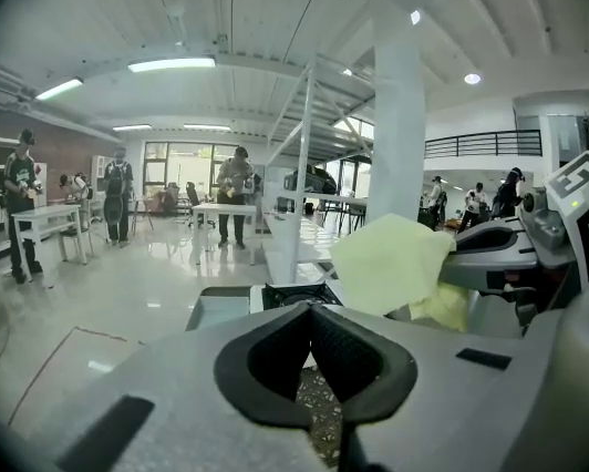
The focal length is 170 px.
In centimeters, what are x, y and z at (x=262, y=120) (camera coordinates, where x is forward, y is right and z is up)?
(355.5, -82.5, 285.1)

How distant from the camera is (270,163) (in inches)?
88.11

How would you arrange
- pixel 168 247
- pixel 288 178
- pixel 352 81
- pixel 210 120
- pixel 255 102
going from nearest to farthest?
pixel 352 81, pixel 288 178, pixel 168 247, pixel 255 102, pixel 210 120

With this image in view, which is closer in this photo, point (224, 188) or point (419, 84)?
point (419, 84)

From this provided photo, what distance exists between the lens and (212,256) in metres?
2.388

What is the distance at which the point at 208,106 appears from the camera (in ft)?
9.886

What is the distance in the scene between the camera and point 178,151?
12.805 ft

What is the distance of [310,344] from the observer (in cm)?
10.3

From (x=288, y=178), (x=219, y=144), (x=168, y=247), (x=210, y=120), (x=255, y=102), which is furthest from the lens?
(x=219, y=144)

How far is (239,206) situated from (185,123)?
3.149 metres

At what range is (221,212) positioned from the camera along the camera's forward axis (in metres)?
2.020

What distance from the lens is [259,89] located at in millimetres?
2434

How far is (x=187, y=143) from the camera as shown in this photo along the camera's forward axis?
3892 mm

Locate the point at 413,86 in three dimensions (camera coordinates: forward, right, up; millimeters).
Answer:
(632, 713, 894)

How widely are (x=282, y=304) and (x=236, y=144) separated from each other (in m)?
5.068

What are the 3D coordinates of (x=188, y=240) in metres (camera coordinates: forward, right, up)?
(2.854, -1.964, -0.119)

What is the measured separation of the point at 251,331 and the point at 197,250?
2401mm

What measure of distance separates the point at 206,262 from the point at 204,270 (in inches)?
10.22

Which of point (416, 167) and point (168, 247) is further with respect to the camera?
point (168, 247)

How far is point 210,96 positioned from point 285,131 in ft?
7.277

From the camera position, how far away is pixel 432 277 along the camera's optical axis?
4.11 inches

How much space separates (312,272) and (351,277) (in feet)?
5.935

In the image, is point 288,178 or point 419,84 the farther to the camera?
point 288,178
